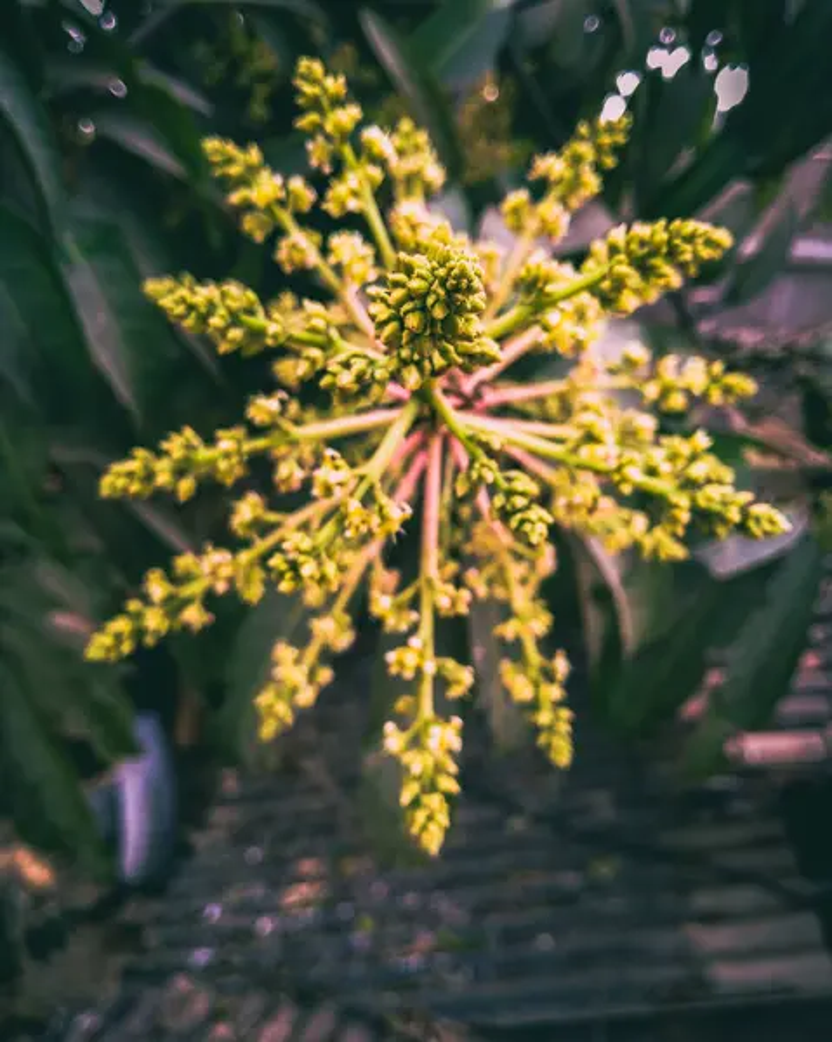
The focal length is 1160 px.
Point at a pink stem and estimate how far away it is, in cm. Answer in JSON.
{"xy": [431, 507], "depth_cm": 32.0}
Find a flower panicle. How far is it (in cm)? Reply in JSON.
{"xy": [428, 426], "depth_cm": 31.3}
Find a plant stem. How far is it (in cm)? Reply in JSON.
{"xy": [428, 577], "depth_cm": 31.5}
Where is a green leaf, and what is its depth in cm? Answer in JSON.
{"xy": [759, 659], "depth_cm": 44.1}
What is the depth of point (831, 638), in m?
0.61
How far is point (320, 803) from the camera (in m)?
0.64
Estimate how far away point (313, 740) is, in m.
0.65
